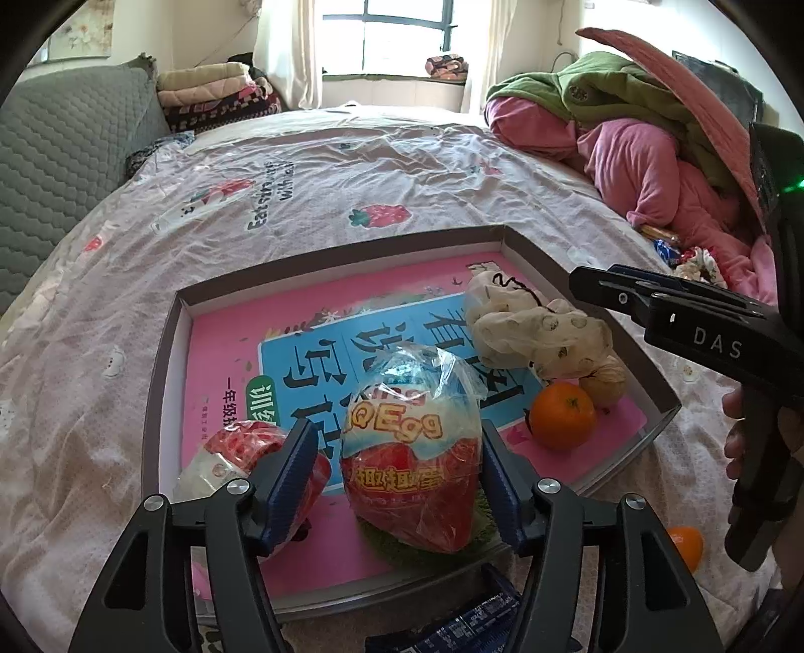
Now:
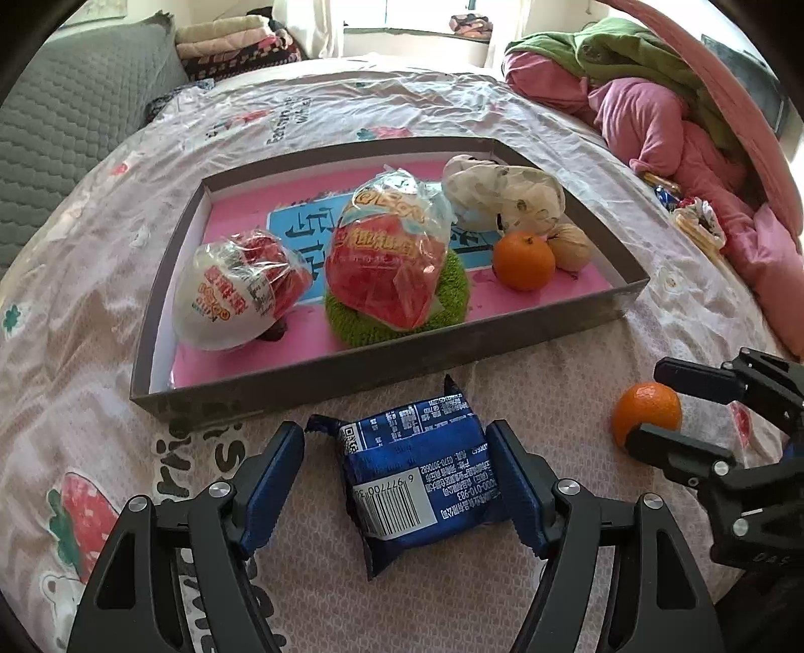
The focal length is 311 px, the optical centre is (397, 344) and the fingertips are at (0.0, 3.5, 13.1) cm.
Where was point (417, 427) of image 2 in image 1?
[468, 632]
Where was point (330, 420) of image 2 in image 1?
[387, 643]
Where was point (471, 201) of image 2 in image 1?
[504, 349]
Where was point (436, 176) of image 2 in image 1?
[447, 283]
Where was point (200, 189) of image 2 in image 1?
[176, 304]
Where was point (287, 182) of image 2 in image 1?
[277, 294]
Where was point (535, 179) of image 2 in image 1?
[583, 325]
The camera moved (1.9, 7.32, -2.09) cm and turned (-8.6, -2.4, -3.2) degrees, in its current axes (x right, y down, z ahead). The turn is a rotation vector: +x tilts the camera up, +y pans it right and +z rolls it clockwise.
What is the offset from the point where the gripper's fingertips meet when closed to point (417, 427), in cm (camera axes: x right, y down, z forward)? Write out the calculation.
In image 1: (468, 632)
Lens distortion: too large to triangulate
Depth by eye ≈ 11.0 cm
Right of the camera = (x - centre x) × depth / focal length = (417 - 397) × 11.0 / 311 = 0.7 cm
Down from the camera = (y - centre y) × depth / focal length = (427 - 344) × 11.0 / 311 = 2.9 cm
From the fingertips = (right, down, depth) - fingertips = (0.7, 2.9, 11.0) - (0.0, 3.5, 13.1) = (0.7, -0.6, -2.1) cm
Between the fingers? maybe
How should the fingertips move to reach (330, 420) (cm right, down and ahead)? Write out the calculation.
In image 1: (387, 643)
Lens distortion: too large to triangulate
Depth by eye ≈ 12.0 cm
Right of the camera = (x - centre x) × depth / focal length = (330 - 397) × 12.0 / 311 = -2.6 cm
Down from the camera = (y - centre y) × depth / focal length = (420 - 344) × 12.0 / 311 = 2.9 cm
From the fingertips = (right, down, depth) - fingertips = (-2.6, 2.9, 12.0) - (0.0, 3.5, 13.1) = (-2.6, -0.6, -1.1) cm
Between the fingers? maybe
